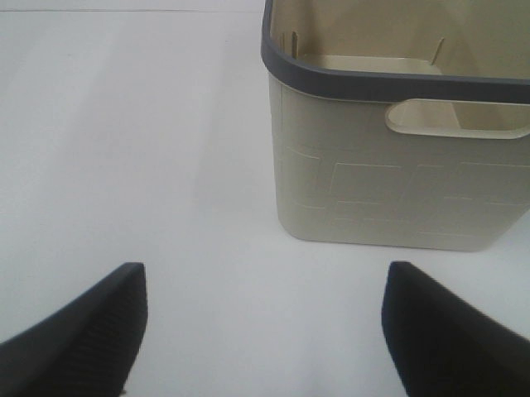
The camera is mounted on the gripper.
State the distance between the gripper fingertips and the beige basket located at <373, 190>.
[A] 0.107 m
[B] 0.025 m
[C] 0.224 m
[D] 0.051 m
C
